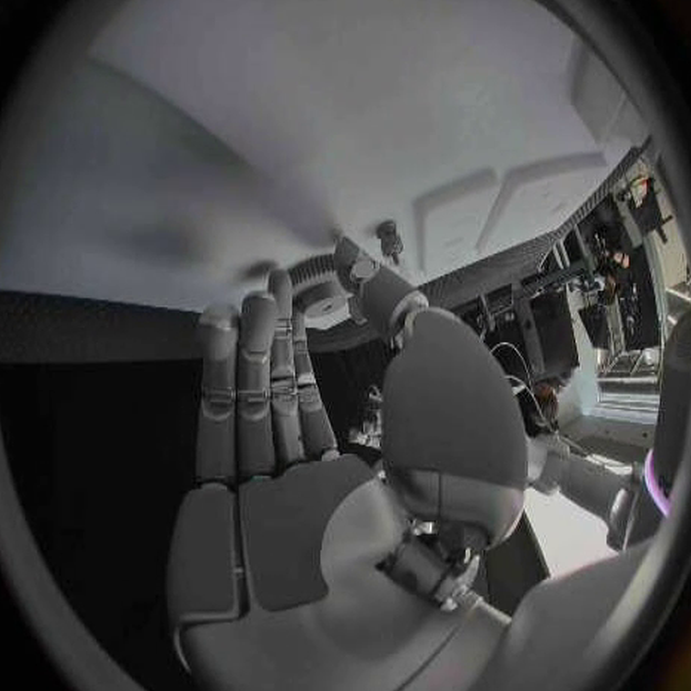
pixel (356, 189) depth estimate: 0.081 m
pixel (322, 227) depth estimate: 0.099 m
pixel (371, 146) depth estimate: 0.060 m
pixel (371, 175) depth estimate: 0.075 m
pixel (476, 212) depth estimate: 0.107 m
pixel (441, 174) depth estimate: 0.080 m
